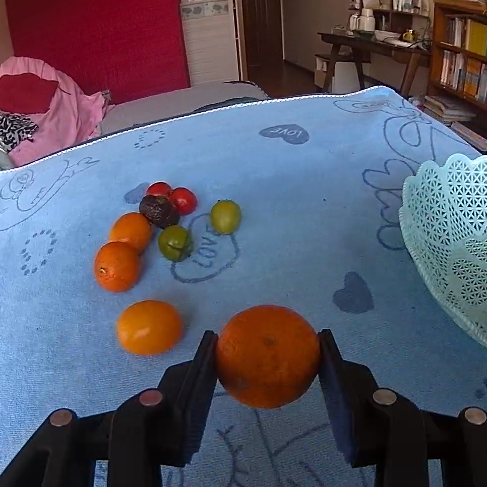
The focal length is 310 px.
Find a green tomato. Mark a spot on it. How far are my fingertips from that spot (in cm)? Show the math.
Where the fingertips would meet: pixel (267, 340), depth ≈ 13.1 cm
Green tomato: pixel (224, 216), depth ≈ 25.9 cm
Ahead = object depth − fingertip depth = 25.9 − 13.1 = 12.8 cm
Right of the fingertips ≈ -3.6 cm
Down from the fingertips ≈ -7.1 cm
Total distance = √(ahead² + right² + down²) = √(12.8² + (-3.6)² + (-7.1)²) = 15.1 cm
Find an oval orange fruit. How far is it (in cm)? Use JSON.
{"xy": [118, 264], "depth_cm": 21.2}
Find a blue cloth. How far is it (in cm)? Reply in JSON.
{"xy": [17, 339], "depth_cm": 18.9}
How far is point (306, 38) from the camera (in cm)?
349.7
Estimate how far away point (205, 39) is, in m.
2.588
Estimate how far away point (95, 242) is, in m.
0.267
